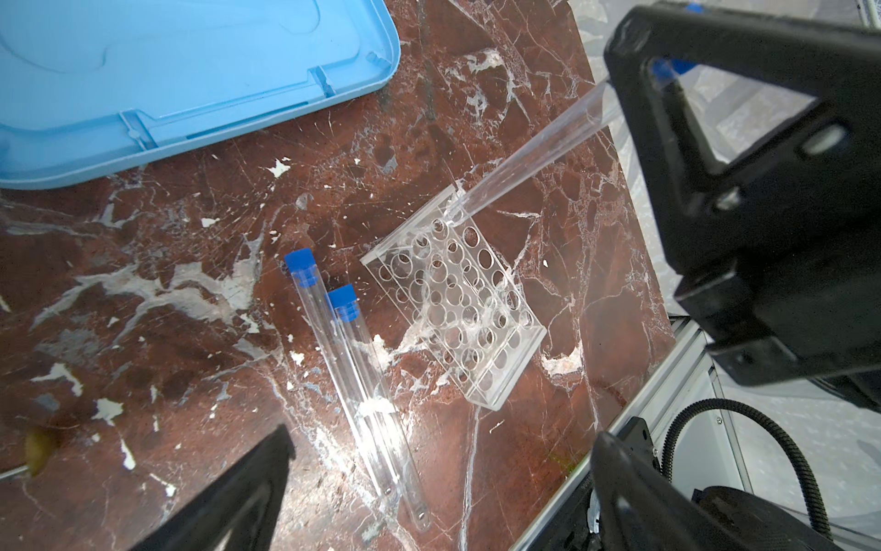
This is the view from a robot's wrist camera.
Relative to the end effector, the test tube @ <301, 261> falls on the left.
The along-axis distance from the fingertips to the test tube @ <301, 261> works out to 4 in.
